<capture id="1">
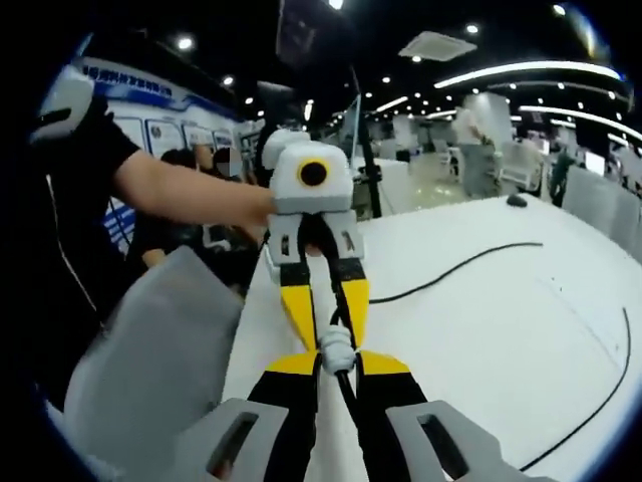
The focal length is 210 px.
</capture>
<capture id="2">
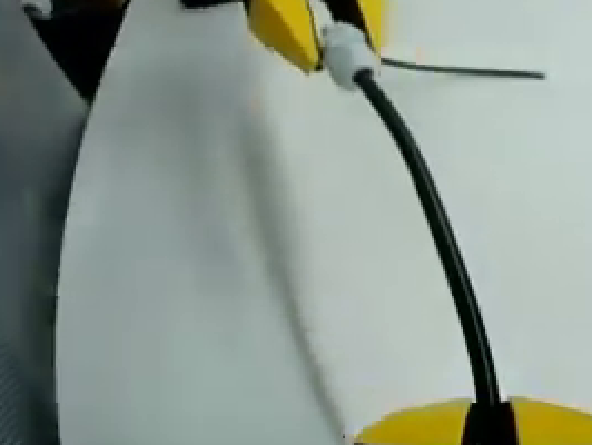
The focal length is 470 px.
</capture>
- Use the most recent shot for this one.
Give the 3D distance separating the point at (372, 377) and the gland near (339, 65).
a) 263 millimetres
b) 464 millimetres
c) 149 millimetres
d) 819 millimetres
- c
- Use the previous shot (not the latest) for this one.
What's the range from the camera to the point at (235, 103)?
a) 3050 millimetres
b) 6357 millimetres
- a
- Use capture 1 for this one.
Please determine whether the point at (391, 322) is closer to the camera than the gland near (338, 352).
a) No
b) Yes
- a
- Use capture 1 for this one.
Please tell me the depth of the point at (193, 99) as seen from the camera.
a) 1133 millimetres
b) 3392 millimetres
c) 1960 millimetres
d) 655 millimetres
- c
